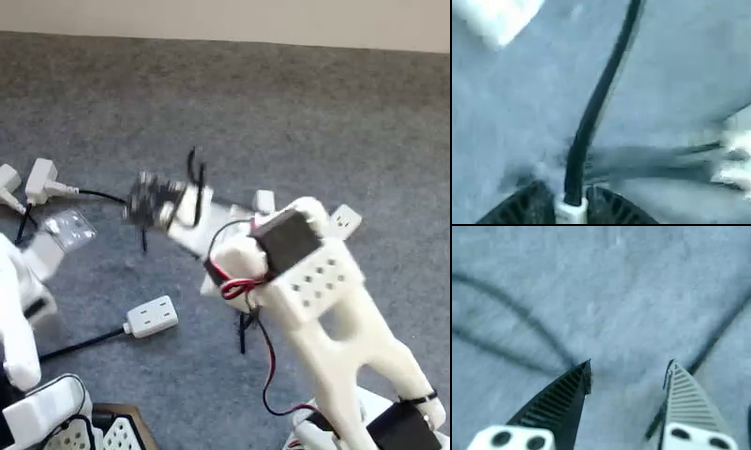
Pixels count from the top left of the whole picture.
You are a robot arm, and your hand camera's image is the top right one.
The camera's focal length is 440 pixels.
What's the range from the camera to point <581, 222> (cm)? About 12.0 centimeters from the camera.
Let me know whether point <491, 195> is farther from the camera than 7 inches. Yes.
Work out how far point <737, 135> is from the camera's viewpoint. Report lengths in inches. Its depth is about 10.1 inches.
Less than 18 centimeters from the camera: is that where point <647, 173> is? No.
